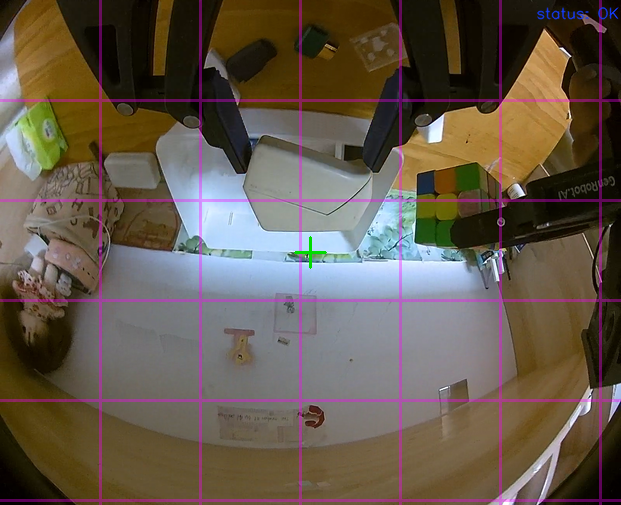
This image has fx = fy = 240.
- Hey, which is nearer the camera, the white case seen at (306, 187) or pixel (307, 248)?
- the white case seen at (306, 187)
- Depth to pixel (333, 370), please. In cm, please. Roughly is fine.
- about 34 cm
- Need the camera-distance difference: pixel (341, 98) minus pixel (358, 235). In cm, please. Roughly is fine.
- about -14 cm
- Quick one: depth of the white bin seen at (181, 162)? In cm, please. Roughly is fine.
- about 32 cm
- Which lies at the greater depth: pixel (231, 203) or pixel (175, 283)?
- pixel (231, 203)
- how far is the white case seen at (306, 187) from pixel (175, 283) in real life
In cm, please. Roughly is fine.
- about 37 cm
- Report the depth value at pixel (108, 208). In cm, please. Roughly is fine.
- about 36 cm
